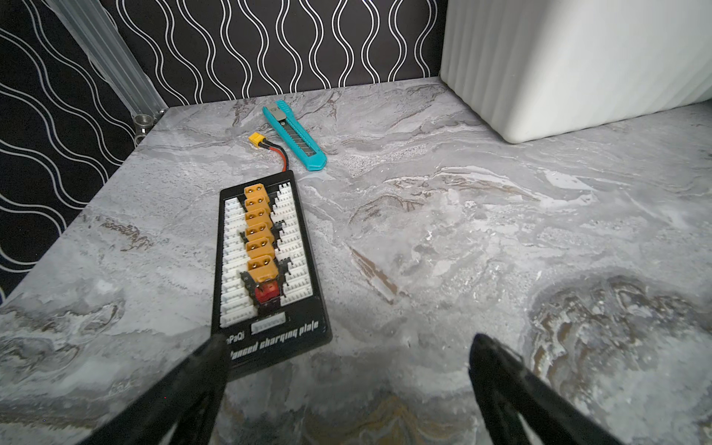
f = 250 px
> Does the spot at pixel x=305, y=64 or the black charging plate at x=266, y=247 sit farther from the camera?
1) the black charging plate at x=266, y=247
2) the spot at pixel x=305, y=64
2) the spot at pixel x=305, y=64
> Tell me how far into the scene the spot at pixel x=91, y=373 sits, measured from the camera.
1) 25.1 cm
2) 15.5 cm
2) 15.5 cm
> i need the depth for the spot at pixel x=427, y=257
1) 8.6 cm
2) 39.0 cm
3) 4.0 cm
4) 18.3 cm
4) 18.3 cm
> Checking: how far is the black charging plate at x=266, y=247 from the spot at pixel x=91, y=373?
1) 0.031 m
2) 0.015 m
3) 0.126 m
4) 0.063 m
3) 0.126 m
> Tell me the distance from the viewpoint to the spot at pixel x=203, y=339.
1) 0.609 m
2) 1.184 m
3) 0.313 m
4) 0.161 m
4) 0.161 m
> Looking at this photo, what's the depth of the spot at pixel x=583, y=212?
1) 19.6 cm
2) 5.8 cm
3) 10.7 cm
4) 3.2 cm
1) 19.6 cm
